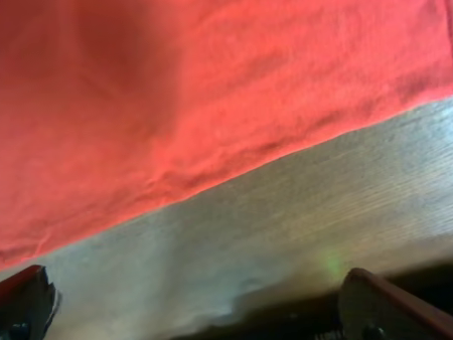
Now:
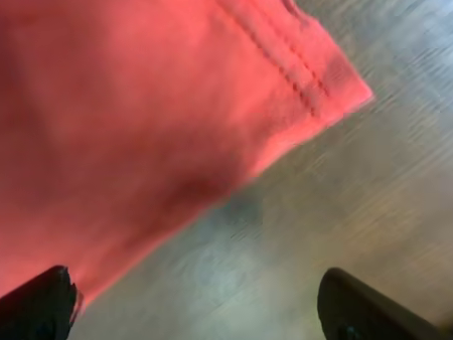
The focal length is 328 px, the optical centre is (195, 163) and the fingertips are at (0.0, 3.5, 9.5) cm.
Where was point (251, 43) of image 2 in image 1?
[445, 24]
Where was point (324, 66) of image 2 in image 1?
out of view
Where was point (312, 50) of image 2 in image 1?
out of view
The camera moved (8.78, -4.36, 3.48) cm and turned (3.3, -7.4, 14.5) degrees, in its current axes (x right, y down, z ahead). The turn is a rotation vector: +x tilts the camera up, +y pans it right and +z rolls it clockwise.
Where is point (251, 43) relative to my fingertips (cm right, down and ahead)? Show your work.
In image 1: (445, 24)
Lens distortion: small
Corrected for the turn = (445, 24) rotated by (-3.3, 7.4, -14.5) degrees = (464, -35)
Shift in x = 464 - 251 = 213 px
Pixels from centre = 464 - 195 = 269 px
Depth = (focal length * move right - pixels from centre * move ahead) / shift = (328 * 8.78 - 269 * 3.48) / 213 = (2879.84 - 936.12) / 213 = 1943.72 / 213 = 9.1 cm
Right of the camera = (x - centre x) * depth / focal length = (251 - 195) * 9.1 / 328 = 1.6 cm
Down from the camera = (y - centre y) * depth / focal length = (43 - 163) * 9.1 / 328 = -3.3 cm
From the fingertips = (right, down, depth) - fingertips = (1.6, -3.3, 9.1) - (0.0, 3.5, 9.5) = (1.6, -6.8, -0.4) cm
If I closed now, would that point be between the fingertips? no
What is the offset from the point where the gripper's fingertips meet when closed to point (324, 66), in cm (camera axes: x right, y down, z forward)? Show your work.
In image 1: out of view, so can't triangulate
Depth ≈ 8.9 cm
Right of the camera = (x - centre x) * depth / focal length = (324 - 195) * 8.9 / 328 = 3.5 cm
Down from the camera = (y - centre y) * depth / focal length = (66 - 163) * 8.9 / 328 = -2.6 cm
From the fingertips = (right, down, depth) - fingertips = (3.5, -2.6, 8.9) - (0.0, 3.5, 9.5) = (3.5, -6.1, -0.6) cm
If I closed now, would that point be between the fingertips? no
